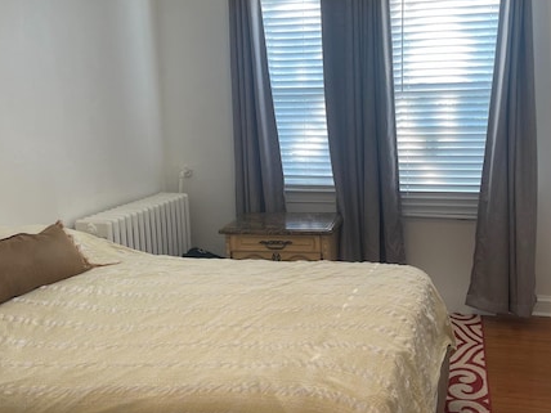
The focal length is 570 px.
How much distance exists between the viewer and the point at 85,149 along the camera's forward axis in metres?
3.46

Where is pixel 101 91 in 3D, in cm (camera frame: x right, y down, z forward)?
(-106, -70, 359)

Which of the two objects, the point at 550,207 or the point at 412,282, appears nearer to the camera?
the point at 412,282

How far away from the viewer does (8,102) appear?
2915 mm

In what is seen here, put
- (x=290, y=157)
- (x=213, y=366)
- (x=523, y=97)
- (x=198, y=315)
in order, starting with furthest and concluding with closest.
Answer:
(x=290, y=157)
(x=523, y=97)
(x=198, y=315)
(x=213, y=366)

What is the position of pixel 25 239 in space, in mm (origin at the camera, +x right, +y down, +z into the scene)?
(-1017, 134, 2451)

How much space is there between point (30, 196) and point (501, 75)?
107 inches

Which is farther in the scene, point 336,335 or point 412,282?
point 412,282

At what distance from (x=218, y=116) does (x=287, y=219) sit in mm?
968

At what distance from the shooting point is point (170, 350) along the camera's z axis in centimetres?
182

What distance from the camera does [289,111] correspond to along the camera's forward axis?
12.9ft

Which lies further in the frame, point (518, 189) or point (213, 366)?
point (518, 189)

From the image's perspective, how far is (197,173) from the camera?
13.9 ft

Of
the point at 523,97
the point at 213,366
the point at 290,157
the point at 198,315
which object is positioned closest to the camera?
the point at 213,366

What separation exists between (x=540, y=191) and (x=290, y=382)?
8.52ft

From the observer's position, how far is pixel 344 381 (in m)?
1.54

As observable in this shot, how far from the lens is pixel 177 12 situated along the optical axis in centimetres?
407

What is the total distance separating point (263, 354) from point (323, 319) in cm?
31

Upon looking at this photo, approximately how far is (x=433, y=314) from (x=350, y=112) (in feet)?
5.59

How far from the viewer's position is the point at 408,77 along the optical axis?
3.63 metres

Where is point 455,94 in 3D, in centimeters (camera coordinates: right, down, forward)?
(114, -71, 356)

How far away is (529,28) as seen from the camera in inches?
127

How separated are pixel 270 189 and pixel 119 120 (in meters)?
1.07
